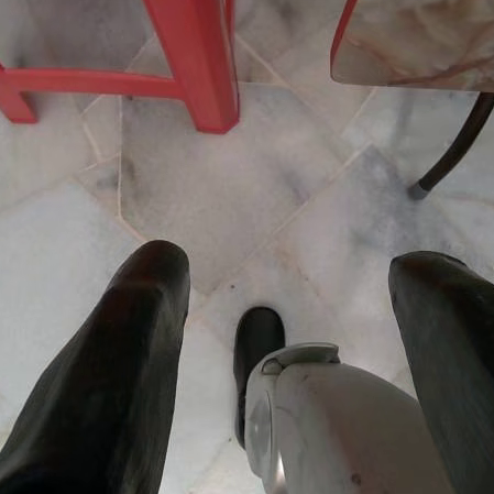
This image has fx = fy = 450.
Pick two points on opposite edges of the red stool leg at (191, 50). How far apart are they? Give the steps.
Actual size ≈ 6.7 cm
Endpoints: (167, 59), (228, 37)
Apparent size = √((228 − 167)² + (59 − 37)²) = 65 px
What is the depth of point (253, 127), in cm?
65.6
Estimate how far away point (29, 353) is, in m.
0.617
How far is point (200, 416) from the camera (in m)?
0.615
